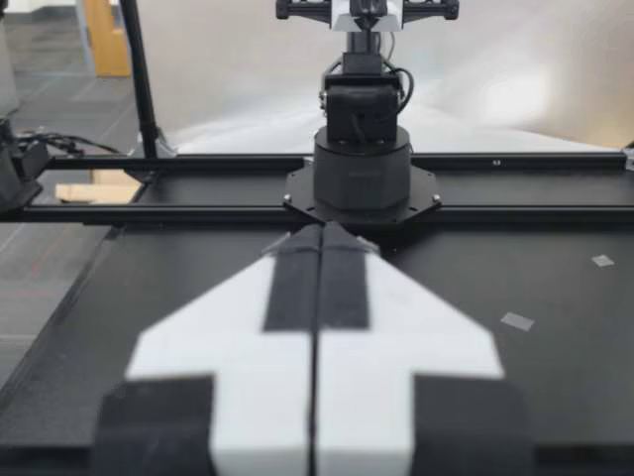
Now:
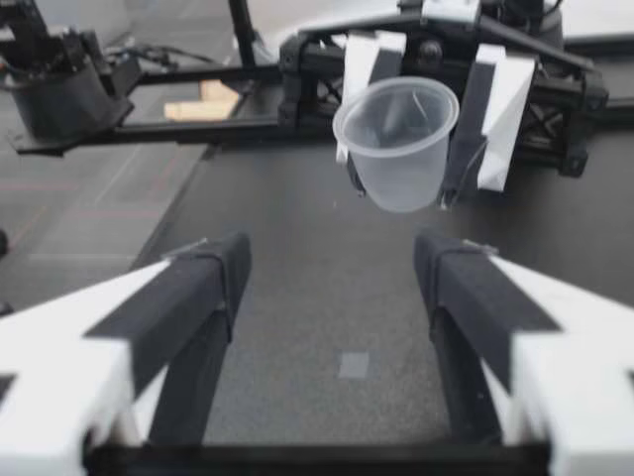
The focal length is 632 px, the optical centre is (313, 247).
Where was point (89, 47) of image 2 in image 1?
[5, 133]
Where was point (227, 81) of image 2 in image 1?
[130, 170]
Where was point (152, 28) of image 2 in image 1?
[42, 109]
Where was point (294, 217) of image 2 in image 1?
[191, 291]
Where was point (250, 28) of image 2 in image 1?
[154, 126]
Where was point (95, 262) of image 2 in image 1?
out of view
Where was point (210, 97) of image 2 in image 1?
[102, 182]
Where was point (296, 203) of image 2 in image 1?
[193, 279]
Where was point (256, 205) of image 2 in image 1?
[157, 280]
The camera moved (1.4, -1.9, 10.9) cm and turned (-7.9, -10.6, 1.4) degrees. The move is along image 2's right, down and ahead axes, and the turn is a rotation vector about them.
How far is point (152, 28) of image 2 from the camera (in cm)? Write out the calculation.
Same point in image 1: (42, 109)
Lens distortion: small
Corrected for the turn = (42, 109) rotated by (7.9, 10.6, -1.4) degrees = (160, 31)
Shift in x = 160 - 152 = 8 px, too small to triangulate
Depth ≈ 339.1 cm
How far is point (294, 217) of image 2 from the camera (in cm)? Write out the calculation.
Same point in image 1: (191, 291)
Lens distortion: small
Corrected for the turn = (191, 291) rotated by (7.9, 10.6, -1.4) degrees = (310, 205)
Shift in x = 310 - 294 = 16 px
Pixels from centre = 310 - 313 = -3 px
Depth = (focal length × move right - pixels from centre × move ahead) / shift = (632 × 1.4 - (-3) × 10.9) / 16 = (884.8 - (-32.7)) / 16 = 917.5 / 16 = 57.3 cm
